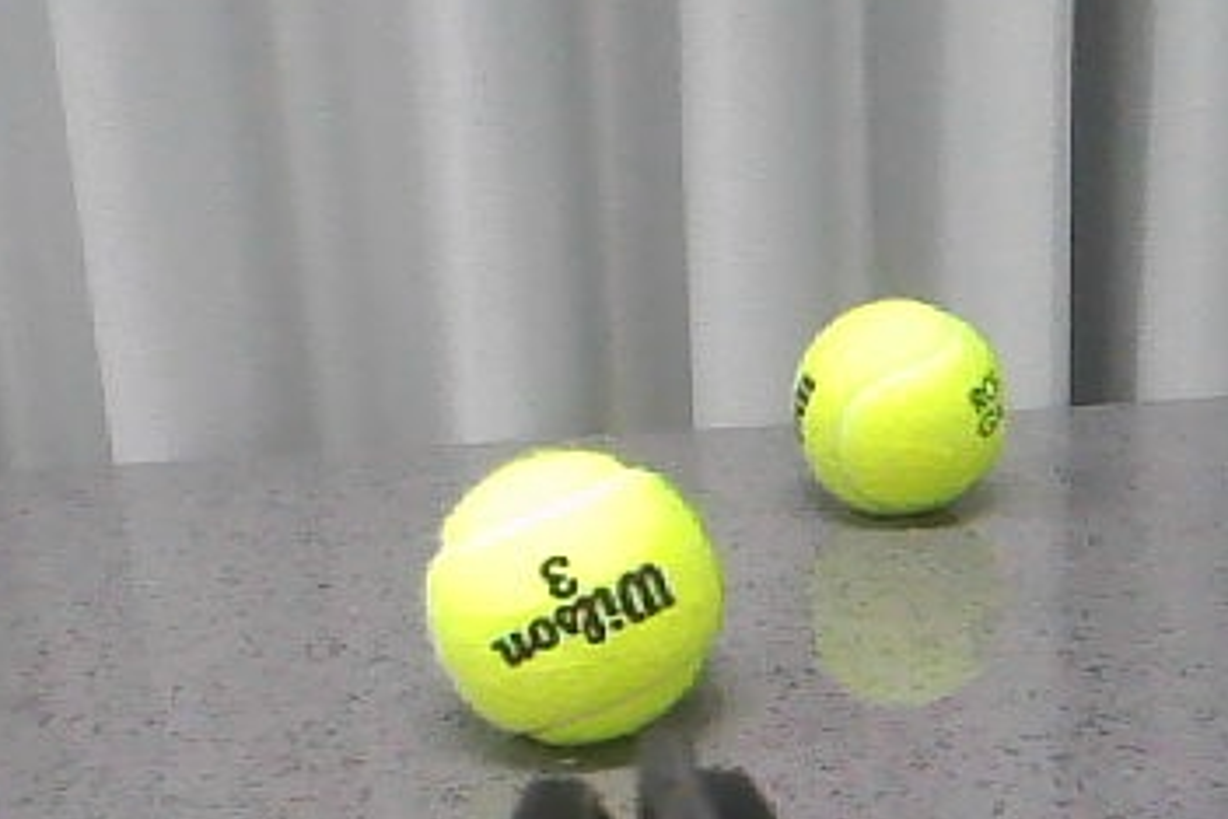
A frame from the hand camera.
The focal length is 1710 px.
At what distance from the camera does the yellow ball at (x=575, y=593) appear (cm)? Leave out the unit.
37.1
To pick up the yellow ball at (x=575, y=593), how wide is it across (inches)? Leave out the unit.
2.6
